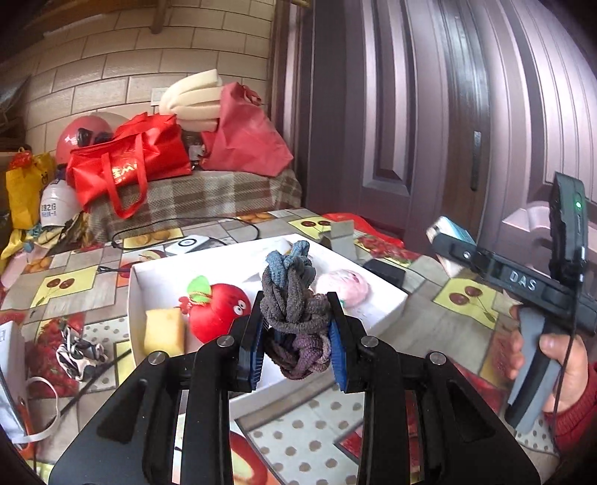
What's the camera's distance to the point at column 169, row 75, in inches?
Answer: About 26.5 in.
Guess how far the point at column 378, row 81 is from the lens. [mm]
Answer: About 650 mm.
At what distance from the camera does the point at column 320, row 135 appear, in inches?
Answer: About 31.2 in.
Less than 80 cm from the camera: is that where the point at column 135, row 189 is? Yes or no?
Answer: Yes.
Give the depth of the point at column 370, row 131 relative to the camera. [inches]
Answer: About 29.5 in.
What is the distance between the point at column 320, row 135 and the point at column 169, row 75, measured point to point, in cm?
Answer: About 72.1 cm.
